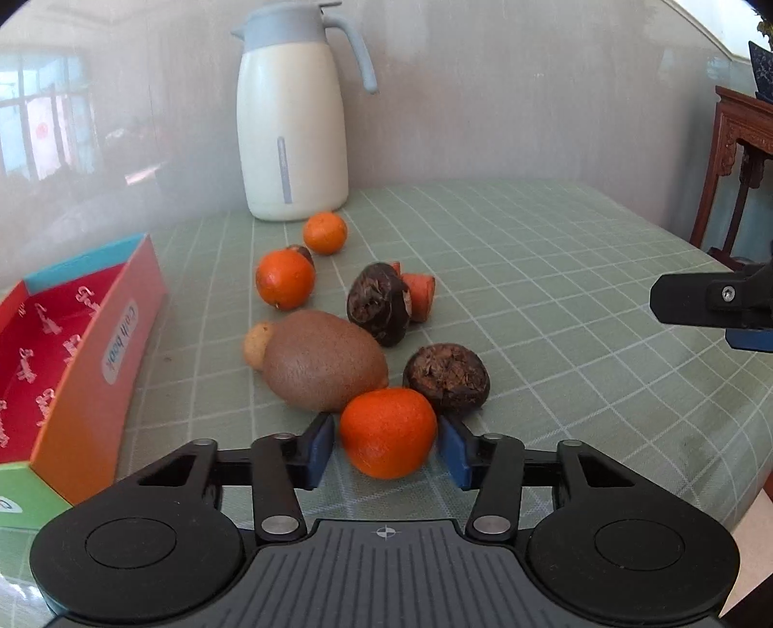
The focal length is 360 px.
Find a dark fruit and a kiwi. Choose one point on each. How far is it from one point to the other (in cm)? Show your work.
Dark fruit: at (447, 371), depth ≈ 16.6 cm
Kiwi: at (320, 361), depth ≈ 15.6 cm
Difference in the image plane ≈ 5.7 cm
Depth difference = 16.6 - 15.6 = 1.0 cm
Total distance = √(difference in the image plane² + depth difference²) = √(5.7² + 1.0²) = 5.8 cm
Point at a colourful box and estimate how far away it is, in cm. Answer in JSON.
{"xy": [76, 323], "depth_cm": 24.7}
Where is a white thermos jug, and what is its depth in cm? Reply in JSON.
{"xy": [288, 92], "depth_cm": 31.1}
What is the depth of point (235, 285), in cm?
28.8
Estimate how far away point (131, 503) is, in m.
0.06
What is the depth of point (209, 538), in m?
0.05
